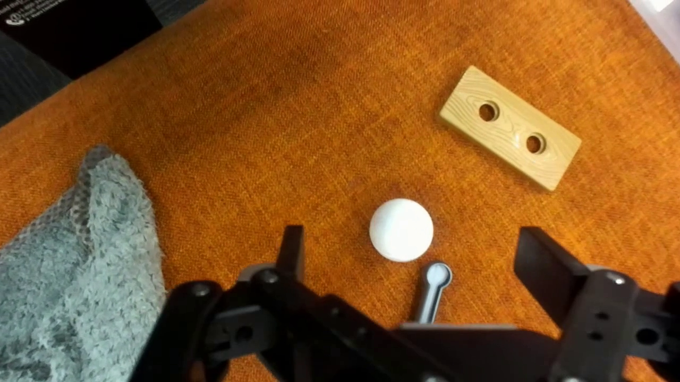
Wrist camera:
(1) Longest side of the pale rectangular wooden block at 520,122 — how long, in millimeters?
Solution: 89 millimeters.
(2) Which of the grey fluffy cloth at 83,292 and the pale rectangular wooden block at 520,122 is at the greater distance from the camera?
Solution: The pale rectangular wooden block.
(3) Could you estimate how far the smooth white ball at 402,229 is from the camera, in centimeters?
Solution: 22.9 centimeters.
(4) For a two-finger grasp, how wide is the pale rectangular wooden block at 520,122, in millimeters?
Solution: 41 millimeters.
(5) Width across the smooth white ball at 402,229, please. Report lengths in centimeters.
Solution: 3.7 centimeters.
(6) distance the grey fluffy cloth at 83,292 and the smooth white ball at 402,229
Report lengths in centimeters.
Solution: 17.8 centimeters.
